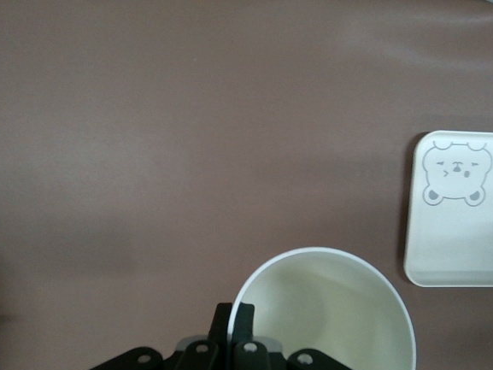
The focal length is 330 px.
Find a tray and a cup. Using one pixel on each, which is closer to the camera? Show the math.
Tray: at (470, 248), depth ≈ 47.9 cm
Cup: at (337, 320), depth ≈ 19.4 cm
Depths: 19.4 < 47.9
Answer: cup
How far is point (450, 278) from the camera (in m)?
0.481
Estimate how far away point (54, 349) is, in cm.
46.4
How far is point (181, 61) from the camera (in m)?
0.423
